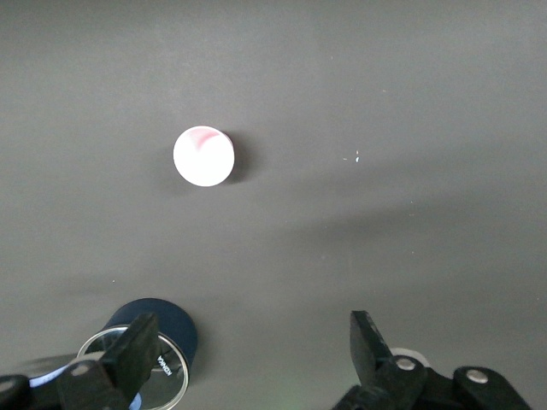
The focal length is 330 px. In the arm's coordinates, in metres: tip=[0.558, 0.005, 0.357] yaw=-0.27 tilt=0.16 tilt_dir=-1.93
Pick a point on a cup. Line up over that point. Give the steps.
Cup: at (204, 156)
Going straight down, the gripper lands at: (272, 191)
Offset right in the picture ≈ -0.092 m
Offset up in the picture ≈ 0.060 m
Picture right, in the arm's axes = (cos(yaw), sin(yaw)) = (cos(-0.27), sin(-0.27)) = (0.964, -0.267)
Picture up, in the arm's axes = (-sin(yaw), cos(yaw)) = (0.267, 0.964)
Move = offset right × picture right + offset up × picture up = -0.092 × (0.964, -0.267) + 0.060 × (0.267, 0.964) = (-0.073, 0.082) m
Goal = tip + move = (0.558, 0.005) + (-0.073, 0.082) = (0.485, 0.087) m
Distance to move = √((-0.073)² + 0.082²) = 0.110 m
Lined up to begin with (within 0.02 m)? 0.110 ≥ 0.02, so no
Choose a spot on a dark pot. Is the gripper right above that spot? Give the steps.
Dark pot: at (178, 326)
Going straight down, the gripper lands at: (272, 191)
Offset right in the picture ≈ -0.158 m
Offset up in the picture ≈ -0.213 m
Picture right, in the arm's axes = (cos(yaw), sin(yaw)) = (cos(-0.27), sin(-0.27)) = (0.964, -0.267)
Picture up, in the arm's axes = (-sin(yaw), cos(yaw)) = (0.267, 0.964)
Move = offset right × picture right + offset up × picture up = -0.158 × (0.964, -0.267) + (-0.213) × (0.267, 0.964) = (-0.209, -0.163) m
Goal = tip + move = (0.558, 0.005) + (-0.209, -0.163) = (0.349, -0.158) m
Distance to move = √((-0.209)² + (-0.163)²) = 0.265 m
Lined up (within 0.02 m)? 0.265 ≥ 0.02, so no
